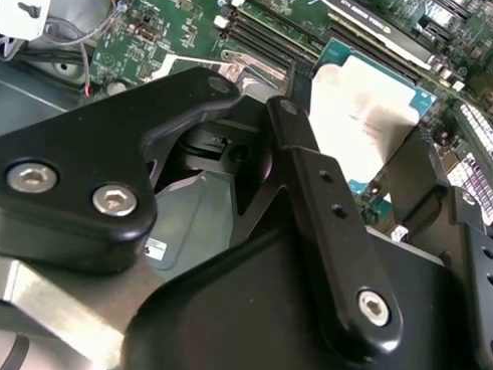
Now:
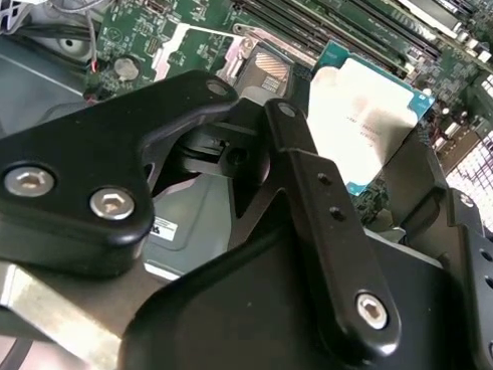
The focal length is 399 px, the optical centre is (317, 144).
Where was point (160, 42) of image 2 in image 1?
[151, 67]
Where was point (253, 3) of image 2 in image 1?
[239, 31]
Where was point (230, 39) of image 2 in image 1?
[217, 66]
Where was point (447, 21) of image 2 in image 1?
[420, 54]
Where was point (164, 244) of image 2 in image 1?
[153, 264]
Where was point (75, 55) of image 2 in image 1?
[70, 78]
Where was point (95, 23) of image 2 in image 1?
[89, 49]
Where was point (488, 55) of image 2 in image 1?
[461, 85]
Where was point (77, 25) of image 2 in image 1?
[71, 50]
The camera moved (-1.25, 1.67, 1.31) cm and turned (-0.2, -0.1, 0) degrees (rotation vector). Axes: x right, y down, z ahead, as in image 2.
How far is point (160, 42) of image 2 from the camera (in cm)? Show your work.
Match in image 1: (151, 67)
Lens distortion: small
With the camera's turn undone = (151, 67) rotated by (0.2, 0.1, 0) degrees = (152, 66)
Parallax in y = 66 - 42 = 24 px
Pixels from centre = 66 - 144 = -78 px
Depth = (focal length · move down - pixels from centre · move ahead) / parallax = (399 · 1.67 - (-78) · 1.31) / 24 = (666.33 - (-102.18)) / 24 = 768.51 / 24 = 32.0 cm
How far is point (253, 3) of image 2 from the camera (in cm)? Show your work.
Match in image 1: (239, 31)
Lens distortion: small
With the camera's turn undone = (239, 31) rotated by (0.2, 0.1, 0) degrees = (240, 30)
Parallax in y = 30 - 3 = 27 px
Pixels from centre = 30 - 144 = -114 px
Depth = (focal length · move down - pixels from centre · move ahead) / parallax = (399 · 1.67 - (-114) · 1.31) / 27 = (666.33 - (-149.34)) / 27 = 815.67 / 27 = 30.2 cm
